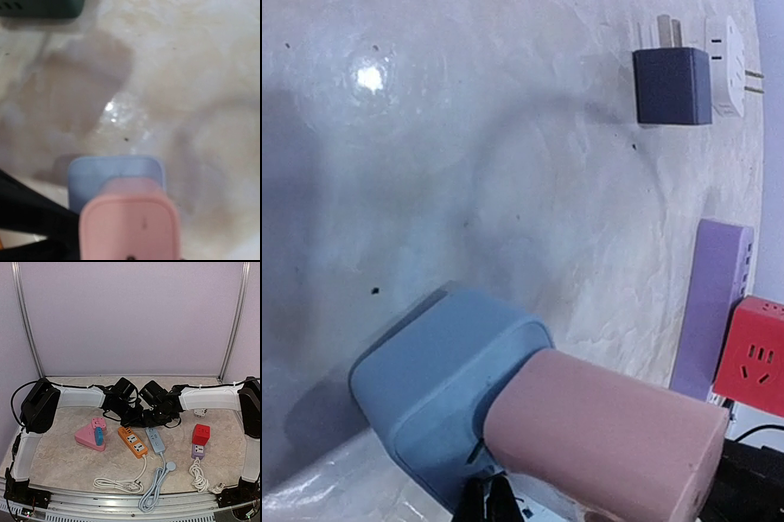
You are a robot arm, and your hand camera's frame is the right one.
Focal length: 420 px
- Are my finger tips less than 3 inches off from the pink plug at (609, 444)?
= yes
